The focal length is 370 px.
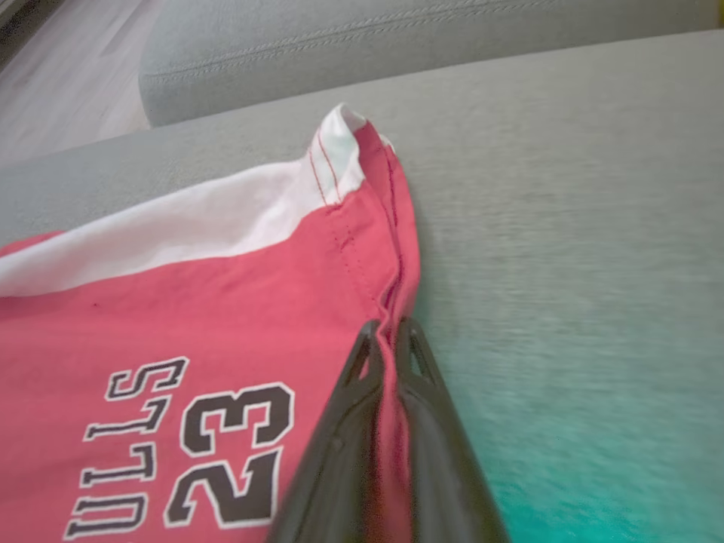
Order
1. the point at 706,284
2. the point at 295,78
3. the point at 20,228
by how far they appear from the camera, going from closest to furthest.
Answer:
the point at 706,284
the point at 20,228
the point at 295,78

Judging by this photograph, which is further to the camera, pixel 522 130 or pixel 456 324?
pixel 522 130

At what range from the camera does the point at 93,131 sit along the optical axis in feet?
4.000

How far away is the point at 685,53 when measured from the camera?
0.153 meters

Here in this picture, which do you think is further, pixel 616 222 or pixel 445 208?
pixel 445 208

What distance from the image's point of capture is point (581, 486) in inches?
3.17

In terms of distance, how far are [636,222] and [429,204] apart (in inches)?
2.67

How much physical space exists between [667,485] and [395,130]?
158mm

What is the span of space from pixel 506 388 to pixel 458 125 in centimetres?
11.6

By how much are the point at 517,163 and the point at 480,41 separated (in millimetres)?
209

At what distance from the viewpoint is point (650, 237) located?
0.108 meters

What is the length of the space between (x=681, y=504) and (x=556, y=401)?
3.4 cm

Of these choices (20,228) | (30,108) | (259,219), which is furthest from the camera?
(30,108)

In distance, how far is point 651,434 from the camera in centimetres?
8.1

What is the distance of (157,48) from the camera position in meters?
0.423

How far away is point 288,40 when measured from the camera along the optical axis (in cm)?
34.3

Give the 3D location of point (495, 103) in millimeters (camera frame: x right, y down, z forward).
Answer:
(59, -74, 166)

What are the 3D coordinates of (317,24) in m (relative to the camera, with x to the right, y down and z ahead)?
(-0.038, -0.210, 0.334)

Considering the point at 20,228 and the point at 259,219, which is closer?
the point at 259,219

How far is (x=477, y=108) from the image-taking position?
0.167 metres

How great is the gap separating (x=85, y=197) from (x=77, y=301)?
0.107 meters

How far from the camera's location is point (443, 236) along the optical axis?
0.130 metres

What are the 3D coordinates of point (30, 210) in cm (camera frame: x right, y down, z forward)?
(-21.6, -4.0, 25.2)
